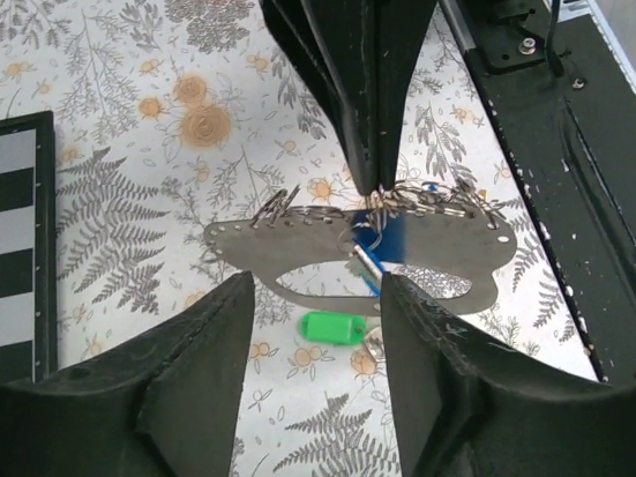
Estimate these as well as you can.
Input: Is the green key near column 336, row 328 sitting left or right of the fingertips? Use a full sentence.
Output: With respect to the fingers, the green key near column 336, row 328 is located on the right.
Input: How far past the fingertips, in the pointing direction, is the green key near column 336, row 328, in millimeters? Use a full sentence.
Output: Along the tool axis, the green key near column 336, row 328 sits beyond the tool tip by 91 millimeters.
